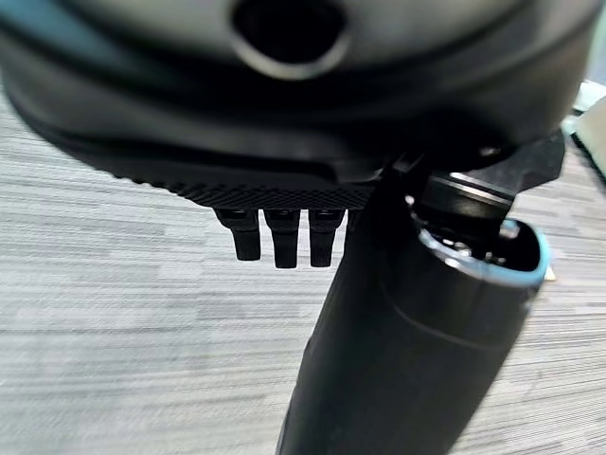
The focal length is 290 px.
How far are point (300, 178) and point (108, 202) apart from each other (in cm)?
83.8

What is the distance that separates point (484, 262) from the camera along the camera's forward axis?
0.051 meters

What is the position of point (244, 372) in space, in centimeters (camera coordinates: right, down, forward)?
(-15.7, 29.2, 62.9)

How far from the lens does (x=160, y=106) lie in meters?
0.046

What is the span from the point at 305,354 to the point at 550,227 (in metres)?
1.324

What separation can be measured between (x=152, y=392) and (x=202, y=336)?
0.135 meters

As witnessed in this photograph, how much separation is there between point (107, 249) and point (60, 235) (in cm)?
10.8

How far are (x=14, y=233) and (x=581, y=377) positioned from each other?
1545 mm

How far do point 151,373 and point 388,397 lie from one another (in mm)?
684

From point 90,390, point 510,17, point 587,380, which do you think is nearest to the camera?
point 510,17

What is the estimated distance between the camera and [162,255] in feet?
2.283

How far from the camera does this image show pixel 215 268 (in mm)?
712

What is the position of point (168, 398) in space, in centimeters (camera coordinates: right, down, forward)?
(-30.0, 32.3, 58.0)

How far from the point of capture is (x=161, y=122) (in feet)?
0.160

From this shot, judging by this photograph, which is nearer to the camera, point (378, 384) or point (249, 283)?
point (378, 384)

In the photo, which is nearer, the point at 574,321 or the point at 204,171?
the point at 204,171

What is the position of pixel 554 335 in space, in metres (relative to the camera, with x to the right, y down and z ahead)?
(0.730, 0.296, 0.879)

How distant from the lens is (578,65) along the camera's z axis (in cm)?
4.5

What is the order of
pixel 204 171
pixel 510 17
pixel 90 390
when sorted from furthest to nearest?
1. pixel 90 390
2. pixel 204 171
3. pixel 510 17

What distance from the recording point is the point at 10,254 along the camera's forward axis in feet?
2.022

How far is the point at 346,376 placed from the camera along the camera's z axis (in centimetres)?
6.9

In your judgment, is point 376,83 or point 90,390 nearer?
point 376,83

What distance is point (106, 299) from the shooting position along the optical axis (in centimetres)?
63.0
